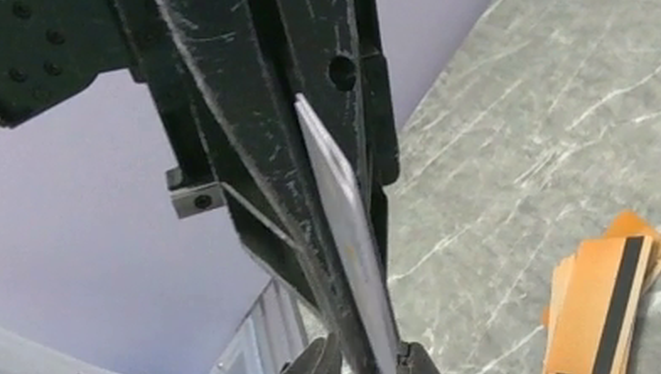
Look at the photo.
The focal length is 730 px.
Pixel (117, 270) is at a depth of 31.2 inches.
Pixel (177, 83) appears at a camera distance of 8.5 inches.
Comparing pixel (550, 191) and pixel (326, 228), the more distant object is pixel (550, 191).
